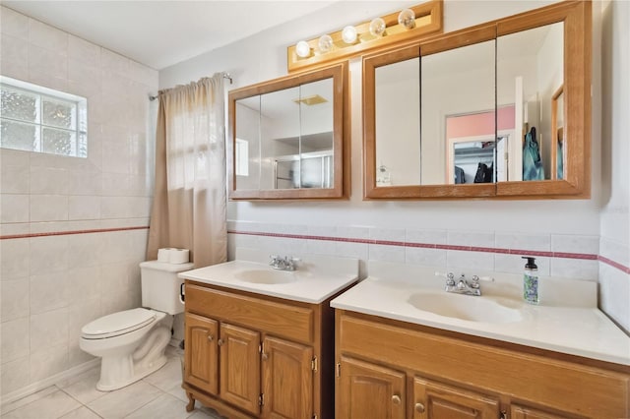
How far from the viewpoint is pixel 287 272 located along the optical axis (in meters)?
1.81

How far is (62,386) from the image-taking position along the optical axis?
6.52ft

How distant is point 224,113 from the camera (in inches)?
88.0

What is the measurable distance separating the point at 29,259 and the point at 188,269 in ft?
3.26

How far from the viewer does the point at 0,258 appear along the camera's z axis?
1.79m

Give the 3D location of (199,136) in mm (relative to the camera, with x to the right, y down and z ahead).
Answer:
(-935, -593, 2283)

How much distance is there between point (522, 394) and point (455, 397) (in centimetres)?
21

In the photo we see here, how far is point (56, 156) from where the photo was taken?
2016mm

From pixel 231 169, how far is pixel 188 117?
65 centimetres

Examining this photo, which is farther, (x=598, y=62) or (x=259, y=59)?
(x=259, y=59)

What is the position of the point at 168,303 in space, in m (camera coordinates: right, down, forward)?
(-1.14, 0.73, 2.21)

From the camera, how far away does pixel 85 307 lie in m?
2.18

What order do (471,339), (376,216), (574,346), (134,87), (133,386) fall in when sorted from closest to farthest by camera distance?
(574,346)
(471,339)
(376,216)
(133,386)
(134,87)

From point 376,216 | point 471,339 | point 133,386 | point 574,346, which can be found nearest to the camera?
point 574,346

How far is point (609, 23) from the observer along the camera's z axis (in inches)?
44.2

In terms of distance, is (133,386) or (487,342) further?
(133,386)

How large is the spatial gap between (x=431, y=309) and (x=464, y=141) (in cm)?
84

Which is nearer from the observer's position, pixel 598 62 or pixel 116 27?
pixel 598 62

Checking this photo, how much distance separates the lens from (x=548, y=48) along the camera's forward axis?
1233mm

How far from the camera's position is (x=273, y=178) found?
198 cm

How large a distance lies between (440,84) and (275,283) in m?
1.50

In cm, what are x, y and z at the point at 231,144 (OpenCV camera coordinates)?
(-63, -50, 214)

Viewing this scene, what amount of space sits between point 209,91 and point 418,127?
1.63 metres
